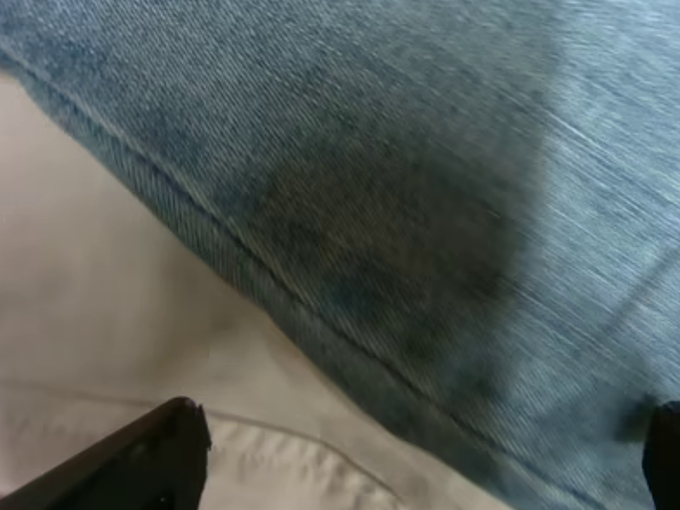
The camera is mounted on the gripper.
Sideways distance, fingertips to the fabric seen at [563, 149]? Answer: 22 millimetres to the right
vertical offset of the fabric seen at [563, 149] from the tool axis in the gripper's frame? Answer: 44 millimetres up
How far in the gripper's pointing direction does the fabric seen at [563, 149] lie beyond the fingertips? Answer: 16 millimetres
